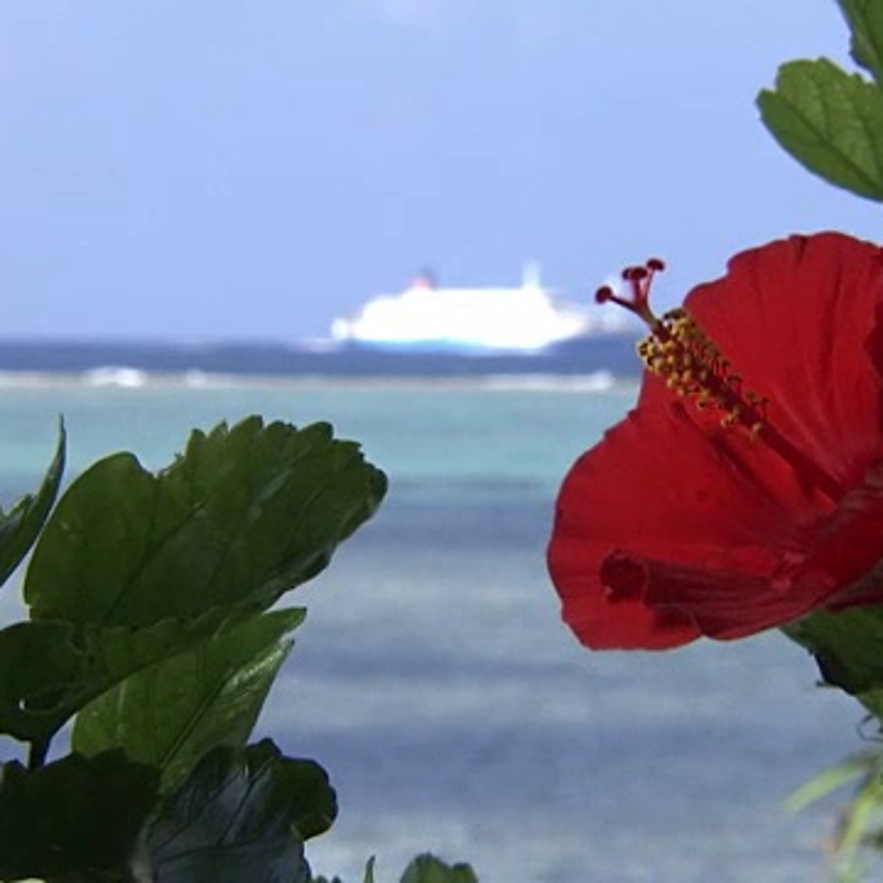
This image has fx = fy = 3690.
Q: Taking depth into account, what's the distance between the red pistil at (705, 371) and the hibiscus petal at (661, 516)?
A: roughly 3.0 centimetres
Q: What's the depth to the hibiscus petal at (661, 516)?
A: Somewhere near 73.8 centimetres.
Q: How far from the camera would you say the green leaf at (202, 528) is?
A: It's 67.5 centimetres away.
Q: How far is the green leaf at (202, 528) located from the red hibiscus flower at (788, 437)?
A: Straight line: 12.9 centimetres.
